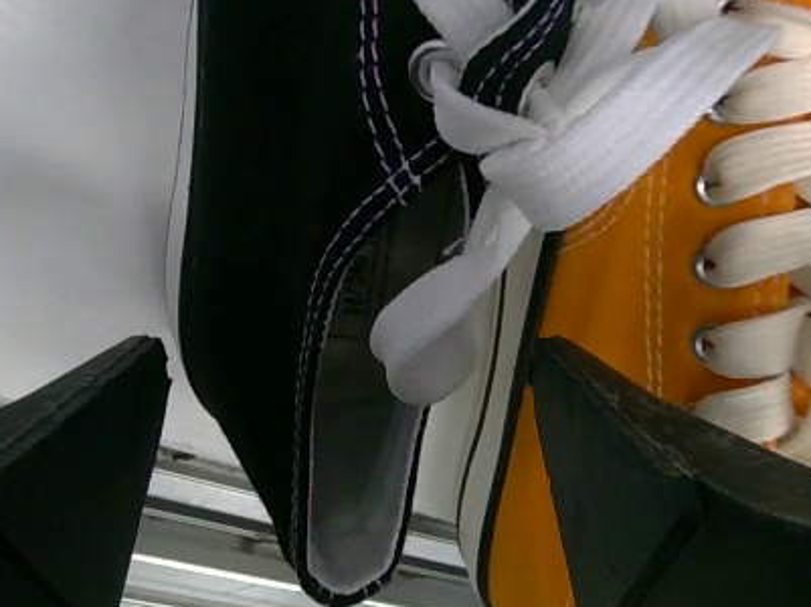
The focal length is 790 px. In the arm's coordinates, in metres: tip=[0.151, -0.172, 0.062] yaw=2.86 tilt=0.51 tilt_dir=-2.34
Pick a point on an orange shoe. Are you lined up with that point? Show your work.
Orange shoe: at (721, 276)
Going straight down, the gripper lands at: (298, 243)
Gap right in the picture ≈ 0.078 m
Gap up in the picture ≈ 0.008 m (measured in the arm's xy plane; from this camera angle, the point appears below the landing spot)
Picture right, in the arm's axes = (cos(yaw), sin(yaw)) = (cos(2.86), sin(2.86)) = (-0.961, 0.278)
Picture up, in the arm's axes = (-sin(yaw), cos(yaw)) = (-0.278, -0.961)
Move = gap right × picture right + gap up × picture up = 0.078 × (-0.961, 0.278) + 0.008 × (-0.278, -0.961) = (-0.077, 0.014) m
New position = tip + move = (0.151, -0.172) + (-0.077, 0.014) = (0.074, -0.158) m
Length of the move = √((-0.077)² + 0.014²) = 0.078 m
Lined up (within 0.02 m)? 0.078 ≥ 0.02, so no
